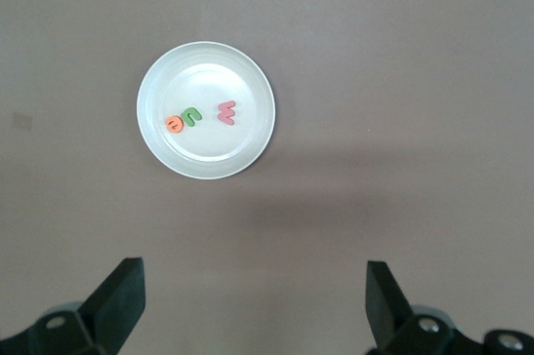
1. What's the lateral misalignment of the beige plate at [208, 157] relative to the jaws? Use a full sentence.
With respect to the gripper tips, the lateral displacement of the beige plate is 9.9 centimetres to the left.
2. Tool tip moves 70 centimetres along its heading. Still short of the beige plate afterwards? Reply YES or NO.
NO
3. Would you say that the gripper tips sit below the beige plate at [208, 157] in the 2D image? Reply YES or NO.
YES.
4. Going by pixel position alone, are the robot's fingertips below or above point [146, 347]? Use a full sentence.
The robot's fingertips appear above point [146, 347] in the picture.
